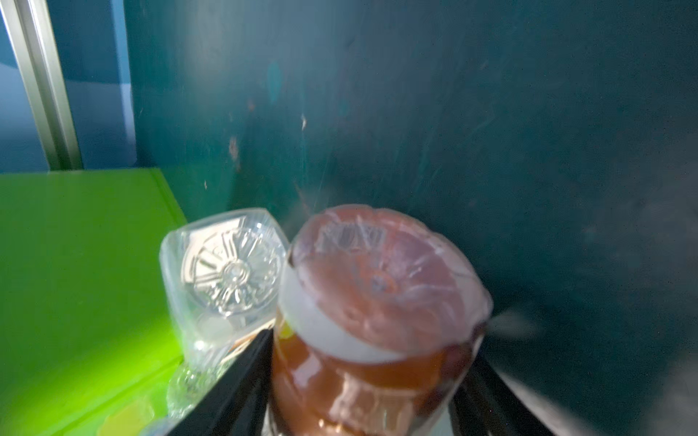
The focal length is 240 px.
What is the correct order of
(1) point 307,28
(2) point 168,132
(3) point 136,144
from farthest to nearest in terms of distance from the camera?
(3) point 136,144
(2) point 168,132
(1) point 307,28

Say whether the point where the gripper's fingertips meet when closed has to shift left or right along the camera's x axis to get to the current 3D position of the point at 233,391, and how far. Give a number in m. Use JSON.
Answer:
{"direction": "left", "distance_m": 0.032}

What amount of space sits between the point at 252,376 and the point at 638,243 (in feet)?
0.368

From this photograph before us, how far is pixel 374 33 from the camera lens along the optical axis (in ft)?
0.304

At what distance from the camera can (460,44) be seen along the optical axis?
7.5cm

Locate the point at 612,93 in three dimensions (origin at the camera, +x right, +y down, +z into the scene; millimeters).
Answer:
(61, -23, 57)

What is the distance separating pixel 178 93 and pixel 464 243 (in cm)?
27.5

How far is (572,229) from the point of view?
6.6 cm

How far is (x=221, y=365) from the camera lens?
14.3cm

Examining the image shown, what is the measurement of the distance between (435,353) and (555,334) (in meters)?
0.040

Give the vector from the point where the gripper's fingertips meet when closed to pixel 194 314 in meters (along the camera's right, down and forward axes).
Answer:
(-0.065, -0.006, 0.008)

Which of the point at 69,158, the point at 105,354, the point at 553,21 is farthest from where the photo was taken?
the point at 69,158

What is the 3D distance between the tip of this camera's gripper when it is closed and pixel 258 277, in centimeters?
5.3

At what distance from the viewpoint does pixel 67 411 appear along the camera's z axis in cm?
17.2

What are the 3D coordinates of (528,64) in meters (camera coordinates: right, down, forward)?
(0.048, -0.034, 0.065)

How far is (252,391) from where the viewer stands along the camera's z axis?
81 mm

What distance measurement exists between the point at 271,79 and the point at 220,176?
104 millimetres

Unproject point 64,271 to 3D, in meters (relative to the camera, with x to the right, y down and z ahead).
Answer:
(-0.237, 0.055, 0.201)

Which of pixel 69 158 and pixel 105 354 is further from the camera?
pixel 69 158

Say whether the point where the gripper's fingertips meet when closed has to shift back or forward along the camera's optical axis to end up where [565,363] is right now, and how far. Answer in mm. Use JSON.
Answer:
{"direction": "back", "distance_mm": 22}

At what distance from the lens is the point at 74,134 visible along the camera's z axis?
29.1 cm

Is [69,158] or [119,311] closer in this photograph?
[119,311]

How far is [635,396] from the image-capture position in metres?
0.064

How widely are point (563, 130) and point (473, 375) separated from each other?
0.067 meters

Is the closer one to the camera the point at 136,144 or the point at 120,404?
the point at 120,404

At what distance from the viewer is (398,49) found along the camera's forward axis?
88 mm

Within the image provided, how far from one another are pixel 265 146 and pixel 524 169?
136 millimetres
